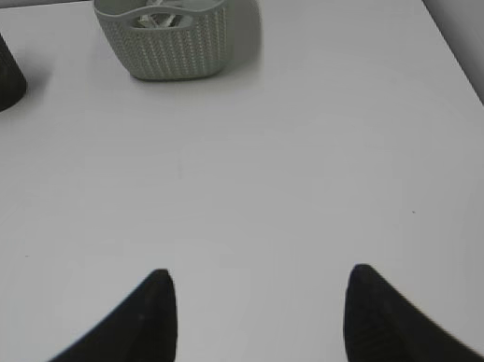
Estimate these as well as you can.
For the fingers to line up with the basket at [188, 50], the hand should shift 7.1 cm left.
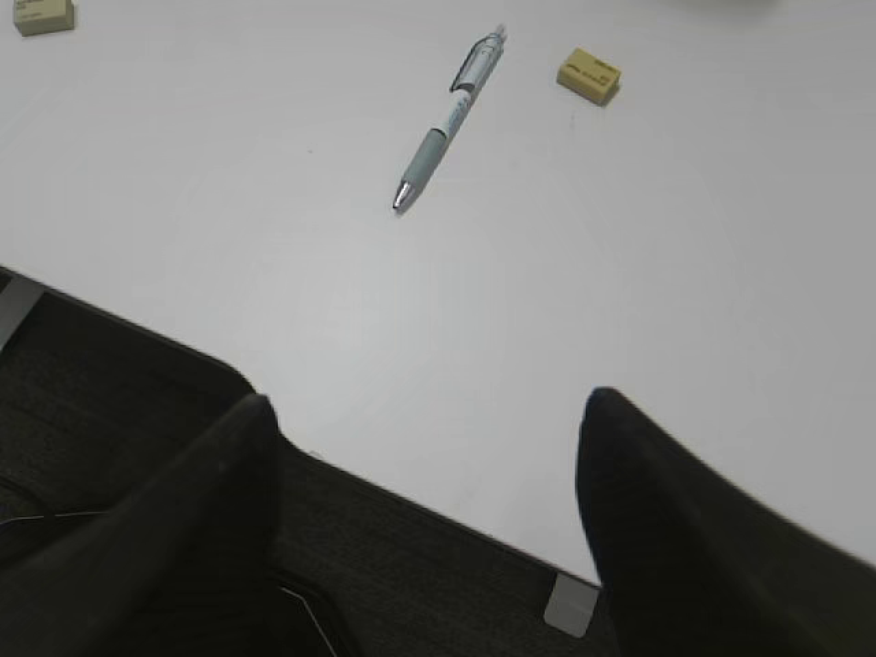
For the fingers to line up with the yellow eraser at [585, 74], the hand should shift 9.4 cm right.
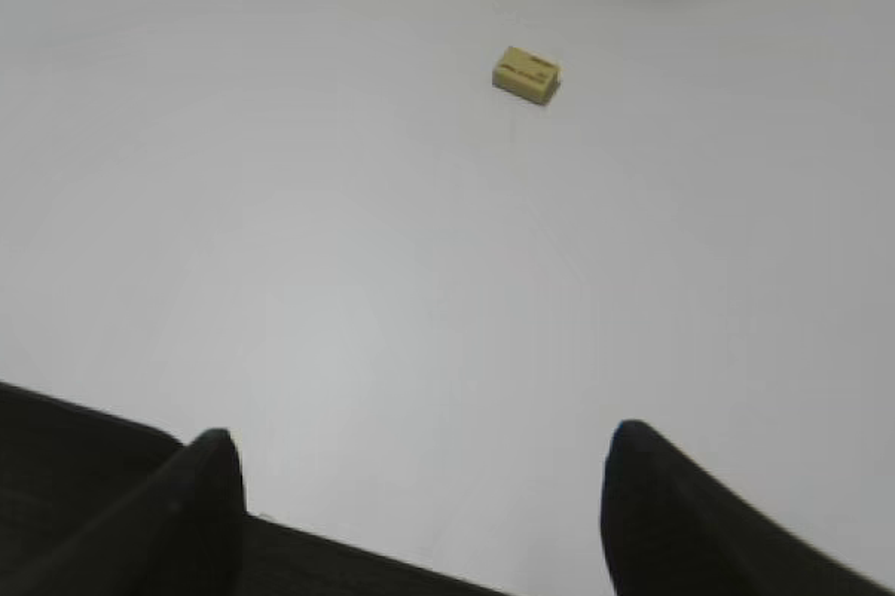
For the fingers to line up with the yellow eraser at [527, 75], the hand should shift 6.0 cm right.
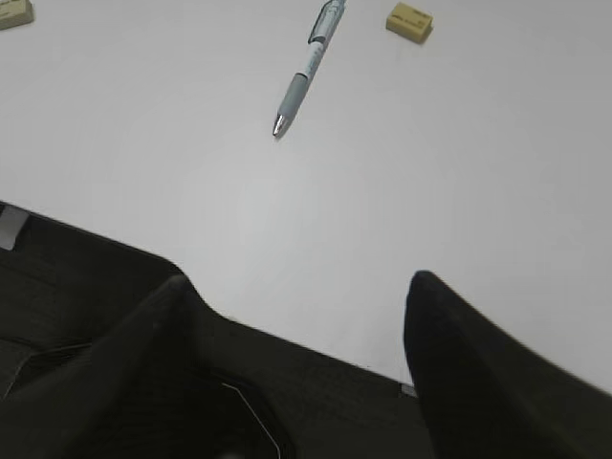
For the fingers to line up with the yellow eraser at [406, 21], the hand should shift 8.8 cm right.
